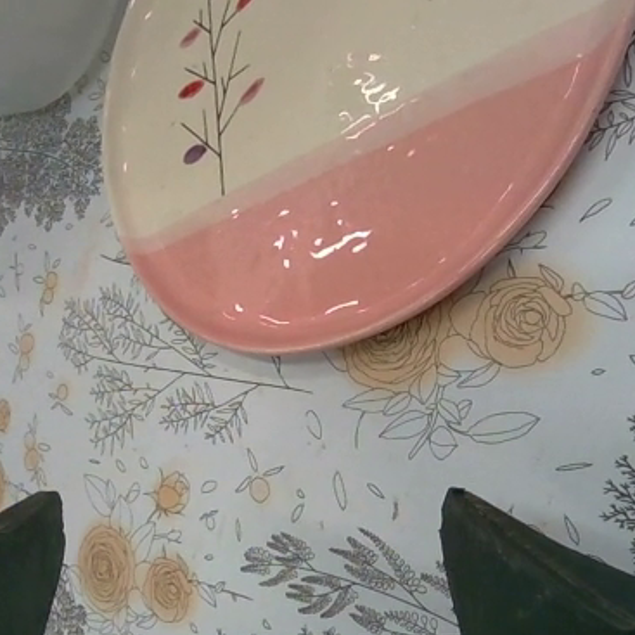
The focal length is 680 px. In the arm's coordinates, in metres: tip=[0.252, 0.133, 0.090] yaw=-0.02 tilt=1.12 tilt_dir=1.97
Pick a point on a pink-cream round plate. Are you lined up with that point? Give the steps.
Pink-cream round plate: pixel (320, 160)
Where the gripper would land if lowered straight down: (419, 500)
Gap right in the image: about -0.027 m
Gap up in the image: about 0.113 m
Image right, in the arm's axes = (cos(yaw), sin(yaw)) = (cos(-0.02), sin(-0.02)) = (1.000, -0.020)
Image up, in the arm's axes = (-sin(yaw), cos(yaw)) = (0.020, 1.000)
Move = gap right * image right + gap up * image up = -0.027 * (1.000, -0.020) + 0.113 * (0.020, 1.000) = (-0.025, 0.114) m
New position = tip + move = (0.252, 0.133) + (-0.025, 0.114) = (0.227, 0.247) m
Distance to move = sqrt((-0.025)^2 + 0.114^2) = 0.117 m
Lined up (within 0.02 m)? 0.117 >= 0.02, so no
